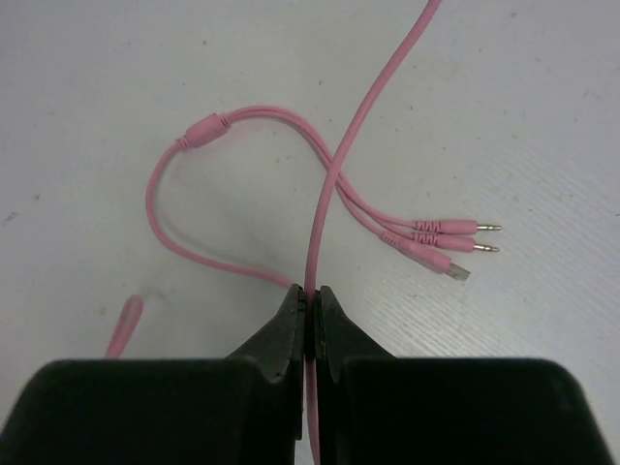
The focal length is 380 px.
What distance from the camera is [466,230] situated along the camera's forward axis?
0.731 feet

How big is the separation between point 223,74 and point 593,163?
0.787 feet

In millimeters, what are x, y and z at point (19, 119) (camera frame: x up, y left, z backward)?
(80, 203, -266)

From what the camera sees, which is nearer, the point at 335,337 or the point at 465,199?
the point at 335,337

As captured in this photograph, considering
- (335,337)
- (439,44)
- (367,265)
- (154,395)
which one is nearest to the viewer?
(154,395)

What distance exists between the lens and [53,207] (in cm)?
25.2

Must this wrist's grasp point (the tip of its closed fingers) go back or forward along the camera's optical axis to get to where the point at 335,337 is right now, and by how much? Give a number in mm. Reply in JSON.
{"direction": "back", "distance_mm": 57}

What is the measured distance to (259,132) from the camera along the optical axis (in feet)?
0.810

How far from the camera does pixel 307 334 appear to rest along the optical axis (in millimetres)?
101

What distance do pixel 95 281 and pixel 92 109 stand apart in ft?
0.388

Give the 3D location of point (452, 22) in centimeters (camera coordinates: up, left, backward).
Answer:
(13.9, -9.4, -24.8)

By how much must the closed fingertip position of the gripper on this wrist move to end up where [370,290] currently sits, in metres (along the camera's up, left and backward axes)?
(-0.009, -0.037, -0.075)

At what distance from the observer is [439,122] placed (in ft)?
0.780

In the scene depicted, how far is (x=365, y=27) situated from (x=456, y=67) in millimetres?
66

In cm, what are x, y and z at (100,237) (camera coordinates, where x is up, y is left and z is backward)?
(-0.2, 13.5, -24.5)

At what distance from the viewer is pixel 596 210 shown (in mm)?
220

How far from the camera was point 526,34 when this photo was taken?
0.242m

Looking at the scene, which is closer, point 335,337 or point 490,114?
point 335,337

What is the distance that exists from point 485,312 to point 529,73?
15.3cm

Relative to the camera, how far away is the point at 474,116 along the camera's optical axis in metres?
0.236

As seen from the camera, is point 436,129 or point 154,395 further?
point 436,129

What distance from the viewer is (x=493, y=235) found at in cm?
22.3

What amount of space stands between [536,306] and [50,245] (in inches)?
11.85

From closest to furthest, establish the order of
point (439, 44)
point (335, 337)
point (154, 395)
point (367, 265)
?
1. point (154, 395)
2. point (335, 337)
3. point (367, 265)
4. point (439, 44)

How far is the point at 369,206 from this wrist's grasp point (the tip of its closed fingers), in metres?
0.099

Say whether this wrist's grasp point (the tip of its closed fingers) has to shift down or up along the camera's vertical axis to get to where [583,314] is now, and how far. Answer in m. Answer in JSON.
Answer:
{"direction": "down", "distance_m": 0.022}

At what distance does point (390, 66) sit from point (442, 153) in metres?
0.067
